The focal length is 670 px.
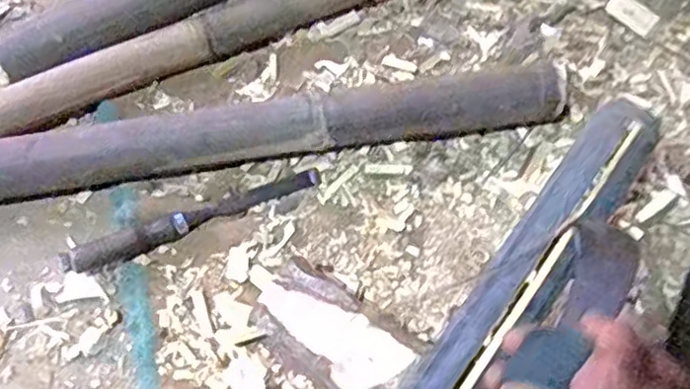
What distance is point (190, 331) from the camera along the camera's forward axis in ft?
1.948

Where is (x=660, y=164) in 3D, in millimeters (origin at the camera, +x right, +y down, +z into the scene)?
(301, -29, 674)

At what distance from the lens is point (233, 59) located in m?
0.711

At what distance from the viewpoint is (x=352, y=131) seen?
24.94 inches

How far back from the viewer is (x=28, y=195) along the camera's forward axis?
624mm

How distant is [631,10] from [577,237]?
0.358 m

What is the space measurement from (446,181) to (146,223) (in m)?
0.292

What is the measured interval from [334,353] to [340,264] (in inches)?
4.15

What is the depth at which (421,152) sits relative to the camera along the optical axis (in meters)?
0.679

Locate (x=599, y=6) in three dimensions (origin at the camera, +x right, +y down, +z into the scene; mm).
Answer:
(276, -206, 763)

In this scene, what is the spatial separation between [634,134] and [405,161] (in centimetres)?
20.9

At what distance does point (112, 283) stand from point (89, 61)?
0.757ft

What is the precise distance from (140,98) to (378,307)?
1.086ft

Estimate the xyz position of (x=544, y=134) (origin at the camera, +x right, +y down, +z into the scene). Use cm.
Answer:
(19.8, -6.0, 69.4)

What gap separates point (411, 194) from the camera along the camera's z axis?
665 millimetres

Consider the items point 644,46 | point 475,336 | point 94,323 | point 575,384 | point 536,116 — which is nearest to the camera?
point 575,384

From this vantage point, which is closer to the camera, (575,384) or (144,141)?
(575,384)

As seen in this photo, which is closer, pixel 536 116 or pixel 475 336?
pixel 475 336

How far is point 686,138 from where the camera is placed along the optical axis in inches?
27.54

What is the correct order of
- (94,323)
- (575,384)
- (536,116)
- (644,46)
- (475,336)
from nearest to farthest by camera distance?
(575,384) → (475,336) → (94,323) → (536,116) → (644,46)

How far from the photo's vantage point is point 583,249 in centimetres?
50.6

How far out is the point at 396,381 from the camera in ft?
1.739

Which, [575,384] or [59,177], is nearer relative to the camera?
[575,384]
